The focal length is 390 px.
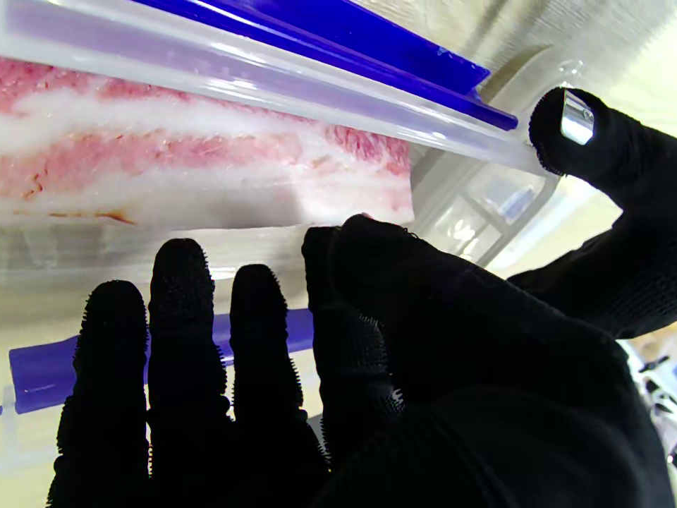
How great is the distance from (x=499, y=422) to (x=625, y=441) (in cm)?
1.6

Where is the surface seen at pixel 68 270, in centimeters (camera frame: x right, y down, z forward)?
(-11.2, 0.7, 15.0)

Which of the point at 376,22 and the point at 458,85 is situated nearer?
the point at 376,22

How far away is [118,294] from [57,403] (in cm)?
7.2

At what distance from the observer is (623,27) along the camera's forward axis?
223 mm

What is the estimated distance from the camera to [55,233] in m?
0.136

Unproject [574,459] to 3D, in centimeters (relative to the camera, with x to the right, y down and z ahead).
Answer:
(2.7, 2.4, 4.7)

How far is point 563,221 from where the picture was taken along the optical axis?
1.339 feet

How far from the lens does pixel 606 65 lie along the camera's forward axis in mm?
242

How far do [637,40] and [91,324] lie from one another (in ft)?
1.024

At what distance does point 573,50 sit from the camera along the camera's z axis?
215 mm

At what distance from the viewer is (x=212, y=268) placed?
0.609ft

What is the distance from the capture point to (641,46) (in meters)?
0.245

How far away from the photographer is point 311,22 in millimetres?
111

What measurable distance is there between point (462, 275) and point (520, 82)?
18.8 cm

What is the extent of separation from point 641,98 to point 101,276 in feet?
1.218

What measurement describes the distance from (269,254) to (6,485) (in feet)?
0.866

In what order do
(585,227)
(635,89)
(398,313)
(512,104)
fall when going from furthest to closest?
(585,227)
(635,89)
(512,104)
(398,313)

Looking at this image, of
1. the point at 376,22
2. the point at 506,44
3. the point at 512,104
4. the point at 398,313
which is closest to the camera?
the point at 398,313

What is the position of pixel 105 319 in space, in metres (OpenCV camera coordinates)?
(-0.059, 0.017, 0.092)

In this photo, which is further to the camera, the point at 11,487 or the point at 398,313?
the point at 11,487

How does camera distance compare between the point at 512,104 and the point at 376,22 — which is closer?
the point at 376,22

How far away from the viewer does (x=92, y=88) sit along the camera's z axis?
7.6cm
